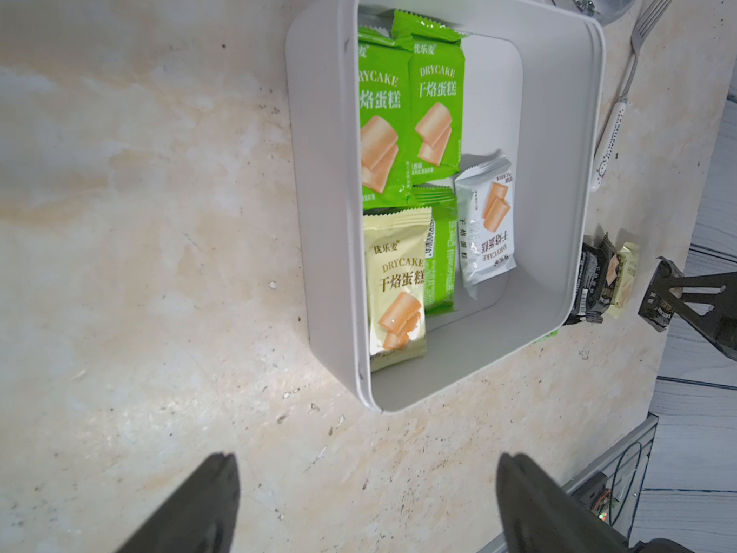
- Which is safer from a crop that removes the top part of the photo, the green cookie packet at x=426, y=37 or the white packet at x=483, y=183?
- the white packet
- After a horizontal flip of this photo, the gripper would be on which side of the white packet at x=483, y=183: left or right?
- right
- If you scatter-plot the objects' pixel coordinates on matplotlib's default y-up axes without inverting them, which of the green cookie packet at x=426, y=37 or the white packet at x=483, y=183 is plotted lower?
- the green cookie packet
